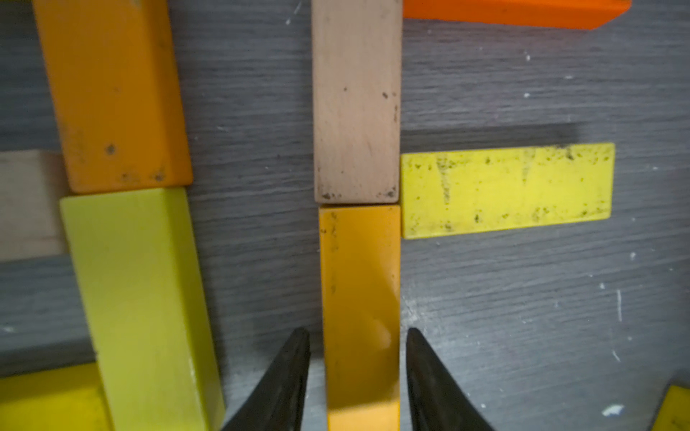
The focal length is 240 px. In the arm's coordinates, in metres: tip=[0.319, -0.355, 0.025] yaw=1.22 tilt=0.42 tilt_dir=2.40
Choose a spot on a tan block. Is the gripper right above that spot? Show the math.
Tan block: at (356, 101)
Where the gripper would land: (351, 343)
Error right in the image ≈ 0.000 m
Error up in the image ≈ 0.084 m
Image right, in the arm's axes = (cos(yaw), sin(yaw)) = (cos(1.22), sin(1.22)) = (0.344, 0.939)
Image up, in the arm's axes = (-sin(yaw), cos(yaw)) = (-0.939, 0.344)
Move = error right · image right + error up · image up = 0.000 · (0.344, 0.939) + 0.084 · (-0.939, 0.344) = (-0.079, 0.029) m
Target = tip + move = (0.319, -0.355) + (-0.079, 0.029) = (0.240, -0.326) m
Length of the move = √((-0.079)² + 0.029²) = 0.084 m
Lined up (within 0.02 m)? 0.084 ≥ 0.02, so no
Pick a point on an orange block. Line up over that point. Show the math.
Orange block: at (360, 298)
Where the gripper would land: (351, 343)
Error right in the image ≈ 0.001 m
Error up in the image ≈ 0.022 m
Image right, in the arm's axes = (cos(yaw), sin(yaw)) = (cos(1.22), sin(1.22)) = (0.344, 0.939)
Image up, in the arm's axes = (-sin(yaw), cos(yaw)) = (-0.939, 0.344)
Move = error right · image right + error up · image up = 0.001 · (0.344, 0.939) + 0.022 · (-0.939, 0.344) = (-0.020, 0.009) m
Target = tip + move = (0.319, -0.355) + (-0.020, 0.009) = (0.299, -0.346) m
Length of the move = √((-0.020)² + 0.009²) = 0.022 m
Already lined up (within 0.02 m)? 0.022 ≥ 0.02, so no
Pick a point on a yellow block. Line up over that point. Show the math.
Yellow block: at (505, 190)
Where the gripper would land: (351, 343)
Error right in the image ≈ 0.057 m
Error up in the image ≈ 0.056 m
Image right, in the arm's axes = (cos(yaw), sin(yaw)) = (cos(1.22), sin(1.22)) = (0.344, 0.939)
Image up, in the arm's axes = (-sin(yaw), cos(yaw)) = (-0.939, 0.344)
Move = error right · image right + error up · image up = 0.057 · (0.344, 0.939) + 0.056 · (-0.939, 0.344) = (-0.033, 0.073) m
Target = tip + move = (0.319, -0.355) + (-0.033, 0.073) = (0.286, -0.282) m
Length of the move = √((-0.033)² + 0.073²) = 0.080 m
Already lined up (within 0.02 m)? 0.080 ≥ 0.02, so no
